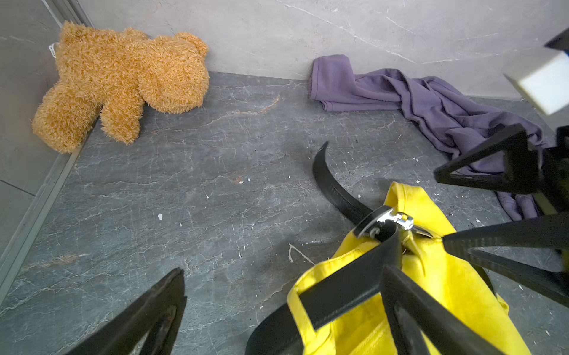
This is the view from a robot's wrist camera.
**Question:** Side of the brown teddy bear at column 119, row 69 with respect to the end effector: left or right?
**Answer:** left

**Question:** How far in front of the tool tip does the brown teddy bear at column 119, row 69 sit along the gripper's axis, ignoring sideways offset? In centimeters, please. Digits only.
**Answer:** 27.6

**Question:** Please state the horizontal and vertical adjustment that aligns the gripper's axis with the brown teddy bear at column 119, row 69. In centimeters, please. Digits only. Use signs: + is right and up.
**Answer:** -25.3, 7.8

